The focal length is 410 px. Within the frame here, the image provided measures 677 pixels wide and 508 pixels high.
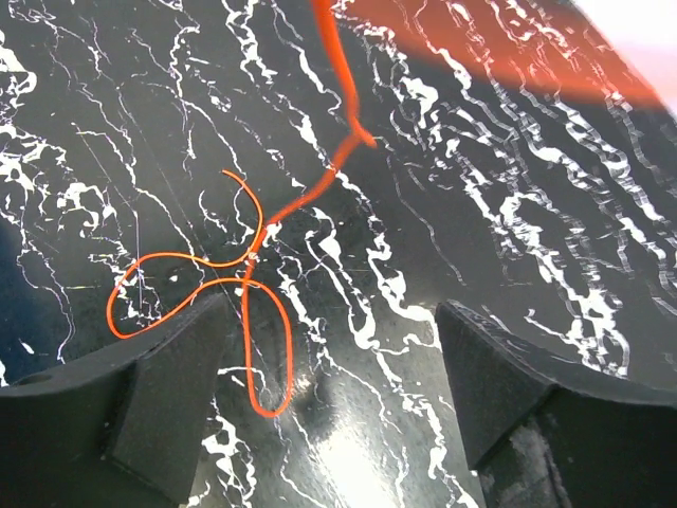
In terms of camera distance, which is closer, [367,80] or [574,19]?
[367,80]

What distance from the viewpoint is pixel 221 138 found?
34.9cm

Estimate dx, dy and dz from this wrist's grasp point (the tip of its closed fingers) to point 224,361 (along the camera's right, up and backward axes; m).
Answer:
(-0.080, -0.055, -0.145)

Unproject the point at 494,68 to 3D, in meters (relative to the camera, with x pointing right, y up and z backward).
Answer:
(0.163, 0.200, -0.431)

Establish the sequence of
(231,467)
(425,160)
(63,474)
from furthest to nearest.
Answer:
(425,160) → (231,467) → (63,474)

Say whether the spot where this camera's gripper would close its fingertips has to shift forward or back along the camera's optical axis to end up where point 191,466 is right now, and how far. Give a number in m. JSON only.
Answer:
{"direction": "back", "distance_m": 0.034}

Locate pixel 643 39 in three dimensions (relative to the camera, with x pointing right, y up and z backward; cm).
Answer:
(35.4, 25.4, -47.7)

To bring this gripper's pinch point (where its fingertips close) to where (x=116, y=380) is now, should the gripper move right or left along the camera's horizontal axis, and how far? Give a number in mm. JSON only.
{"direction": "left", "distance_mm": 40}

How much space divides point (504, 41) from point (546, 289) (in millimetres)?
277

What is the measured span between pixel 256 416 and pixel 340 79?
11.96 inches

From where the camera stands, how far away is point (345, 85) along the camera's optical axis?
15.33 inches

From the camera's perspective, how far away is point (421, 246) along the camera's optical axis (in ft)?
1.149

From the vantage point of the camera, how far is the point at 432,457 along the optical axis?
0.298m

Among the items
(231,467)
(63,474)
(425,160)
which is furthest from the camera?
(425,160)

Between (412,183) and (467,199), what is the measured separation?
5.3 cm

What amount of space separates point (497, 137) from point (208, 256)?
294mm

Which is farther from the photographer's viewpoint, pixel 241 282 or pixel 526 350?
pixel 241 282

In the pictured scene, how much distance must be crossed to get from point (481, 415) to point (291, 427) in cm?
21.0

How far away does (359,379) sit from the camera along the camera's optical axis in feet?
1.005

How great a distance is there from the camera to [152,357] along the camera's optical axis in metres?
0.090

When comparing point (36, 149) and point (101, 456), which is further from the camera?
point (36, 149)

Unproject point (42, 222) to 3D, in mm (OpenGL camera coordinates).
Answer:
(-219, 26, -301)

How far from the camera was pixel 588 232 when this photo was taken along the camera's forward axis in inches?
15.20

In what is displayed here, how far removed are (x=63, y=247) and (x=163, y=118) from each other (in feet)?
0.429

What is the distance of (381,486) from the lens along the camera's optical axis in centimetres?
28.6

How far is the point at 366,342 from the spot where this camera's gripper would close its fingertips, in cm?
17.4

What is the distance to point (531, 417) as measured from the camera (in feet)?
0.261
